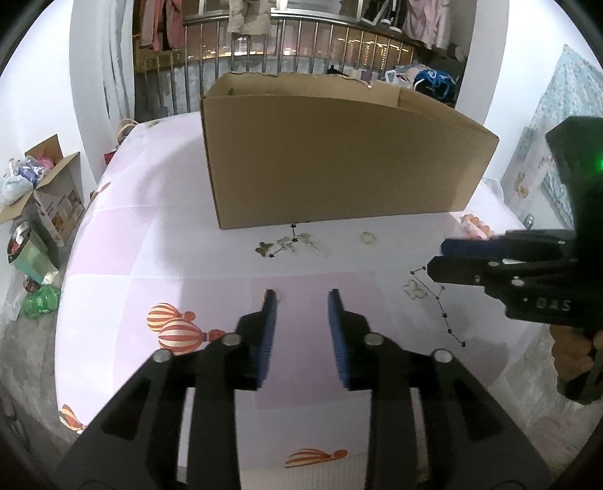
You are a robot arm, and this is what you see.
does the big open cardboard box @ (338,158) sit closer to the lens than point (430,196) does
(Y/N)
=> Y
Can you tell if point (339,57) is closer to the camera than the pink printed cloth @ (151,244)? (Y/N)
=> N
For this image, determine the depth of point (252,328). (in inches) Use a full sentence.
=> Relative to the camera, point (252,328) sits at a depth of 3.4 in.
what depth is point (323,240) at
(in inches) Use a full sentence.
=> The camera sees point (323,240) at a depth of 7.5 in.
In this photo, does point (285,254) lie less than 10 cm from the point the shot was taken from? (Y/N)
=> N
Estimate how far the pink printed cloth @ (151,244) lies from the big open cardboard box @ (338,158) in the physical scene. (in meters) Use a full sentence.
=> Going straight from the big open cardboard box @ (338,158) to the pink printed cloth @ (151,244) covers 0.169 m.
